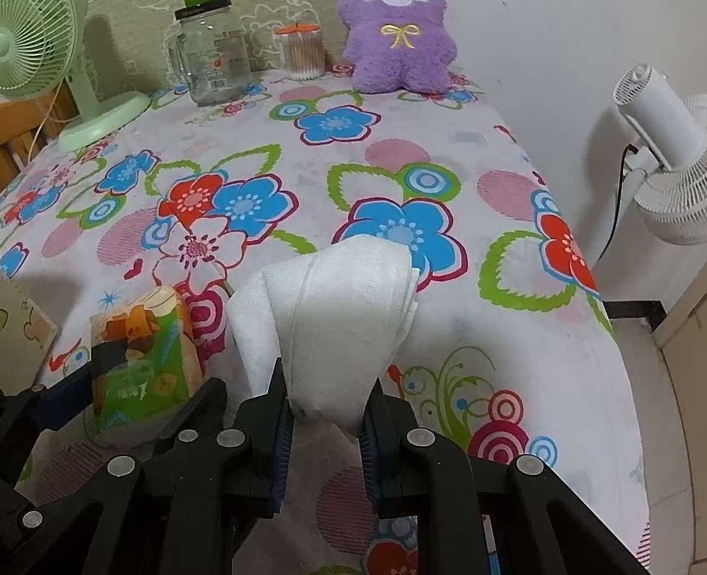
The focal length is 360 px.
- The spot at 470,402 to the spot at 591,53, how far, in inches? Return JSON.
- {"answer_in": 24.3}
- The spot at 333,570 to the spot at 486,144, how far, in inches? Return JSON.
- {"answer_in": 12.8}
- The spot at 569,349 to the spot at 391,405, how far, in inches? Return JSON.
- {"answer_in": 4.7}
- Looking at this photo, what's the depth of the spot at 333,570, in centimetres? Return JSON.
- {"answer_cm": 10.4}
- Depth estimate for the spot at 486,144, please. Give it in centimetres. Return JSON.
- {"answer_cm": 28.9}
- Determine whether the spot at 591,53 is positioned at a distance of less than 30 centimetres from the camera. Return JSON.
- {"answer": false}
